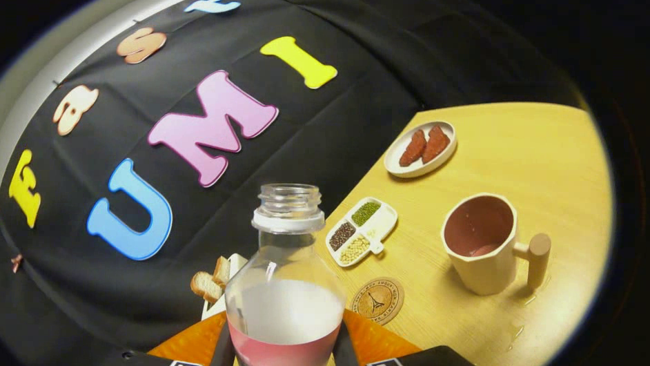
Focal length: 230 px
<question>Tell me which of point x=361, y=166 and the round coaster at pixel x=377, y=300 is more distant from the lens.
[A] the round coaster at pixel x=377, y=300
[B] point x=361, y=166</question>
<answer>[B]</answer>
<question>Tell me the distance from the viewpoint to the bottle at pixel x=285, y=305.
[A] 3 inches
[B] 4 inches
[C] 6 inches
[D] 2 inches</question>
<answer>[A]</answer>
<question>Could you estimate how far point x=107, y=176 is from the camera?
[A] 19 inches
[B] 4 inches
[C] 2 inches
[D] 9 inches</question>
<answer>[A]</answer>
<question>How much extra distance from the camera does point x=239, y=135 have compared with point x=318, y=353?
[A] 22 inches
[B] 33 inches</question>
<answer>[A]</answer>
